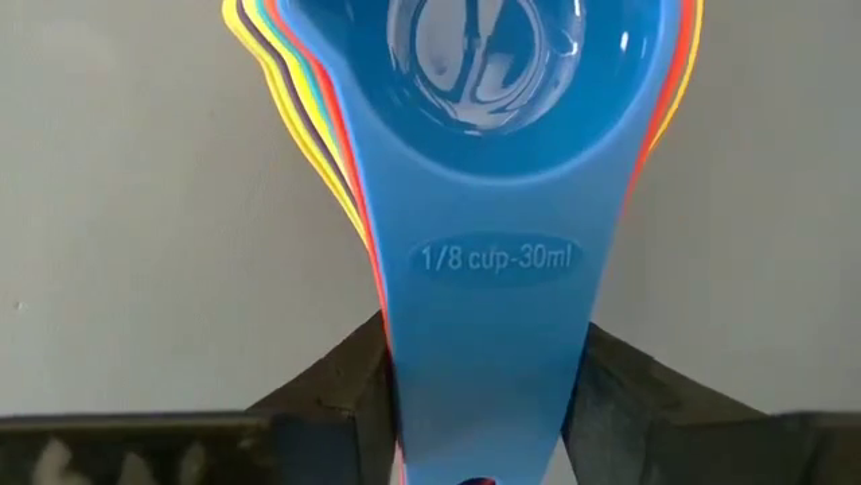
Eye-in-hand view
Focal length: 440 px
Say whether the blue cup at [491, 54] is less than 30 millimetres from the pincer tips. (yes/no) no
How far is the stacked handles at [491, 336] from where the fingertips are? 2.4 centimetres
